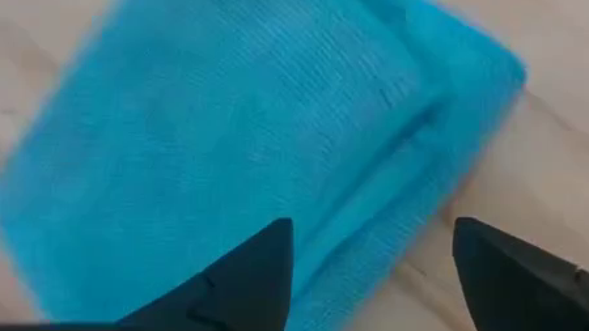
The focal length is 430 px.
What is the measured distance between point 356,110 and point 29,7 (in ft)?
0.589

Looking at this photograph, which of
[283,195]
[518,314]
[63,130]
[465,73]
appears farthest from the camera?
[63,130]

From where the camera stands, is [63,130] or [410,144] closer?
[410,144]

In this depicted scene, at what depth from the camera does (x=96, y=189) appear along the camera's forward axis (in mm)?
169

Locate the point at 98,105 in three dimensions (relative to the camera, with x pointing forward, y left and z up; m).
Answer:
(0.170, 0.075, 0.023)

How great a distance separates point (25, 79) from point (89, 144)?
72 mm

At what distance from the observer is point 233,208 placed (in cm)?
14.8

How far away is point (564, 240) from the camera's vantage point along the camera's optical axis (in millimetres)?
123

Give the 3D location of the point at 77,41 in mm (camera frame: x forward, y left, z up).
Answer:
(202, 98, 57)

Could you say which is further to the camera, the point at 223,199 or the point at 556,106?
the point at 223,199

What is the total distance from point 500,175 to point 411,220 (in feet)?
0.106

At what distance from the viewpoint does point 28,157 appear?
18.1cm

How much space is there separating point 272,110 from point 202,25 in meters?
0.043

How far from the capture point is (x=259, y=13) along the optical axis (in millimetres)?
146

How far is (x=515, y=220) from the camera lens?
0.422 feet

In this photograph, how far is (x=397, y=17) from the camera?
0.420 feet

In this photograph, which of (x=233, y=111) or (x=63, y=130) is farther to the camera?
(x=63, y=130)

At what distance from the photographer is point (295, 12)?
0.460 feet

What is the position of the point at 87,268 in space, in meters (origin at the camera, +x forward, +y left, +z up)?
(0.168, 0.077, -0.039)

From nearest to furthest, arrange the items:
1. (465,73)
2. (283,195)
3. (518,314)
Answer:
(518,314) → (465,73) → (283,195)

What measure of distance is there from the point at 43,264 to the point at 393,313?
0.135 metres

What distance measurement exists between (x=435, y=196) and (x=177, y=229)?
0.295ft

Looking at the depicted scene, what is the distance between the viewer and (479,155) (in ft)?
0.438
